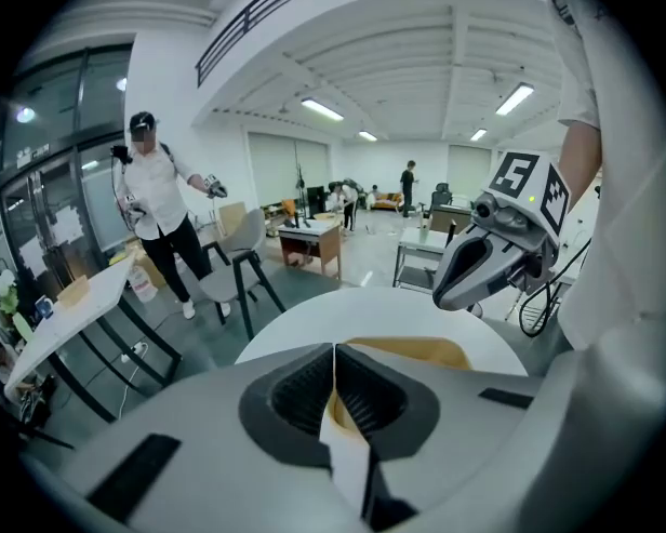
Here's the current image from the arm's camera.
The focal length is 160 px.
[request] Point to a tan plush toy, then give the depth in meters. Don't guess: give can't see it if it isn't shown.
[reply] can't see it
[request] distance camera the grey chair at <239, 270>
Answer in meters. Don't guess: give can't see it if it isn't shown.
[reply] 0.75
